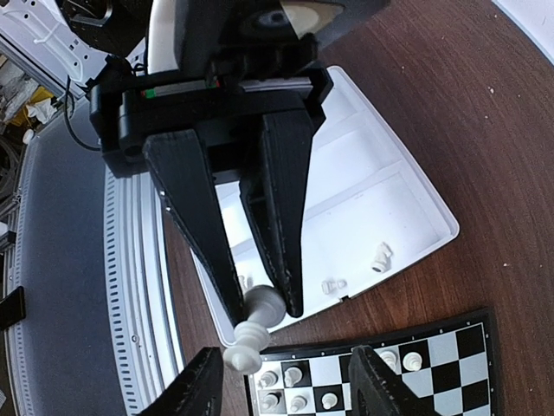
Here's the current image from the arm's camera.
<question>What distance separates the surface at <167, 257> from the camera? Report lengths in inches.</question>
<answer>15.2 in</answer>
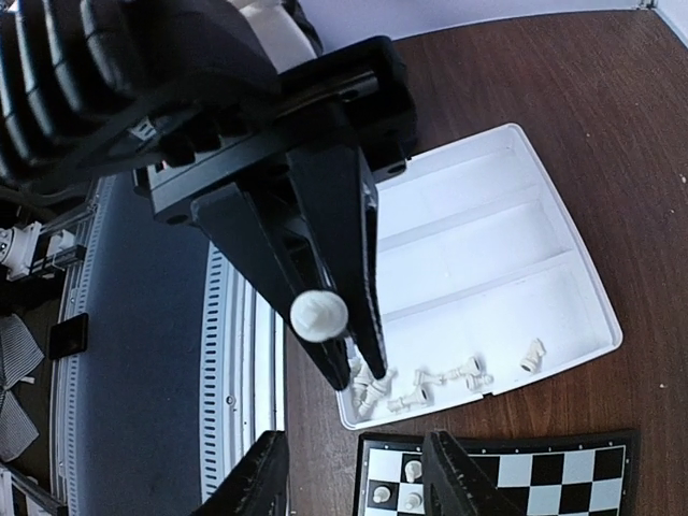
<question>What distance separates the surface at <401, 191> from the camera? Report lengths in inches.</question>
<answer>17.0 in</answer>
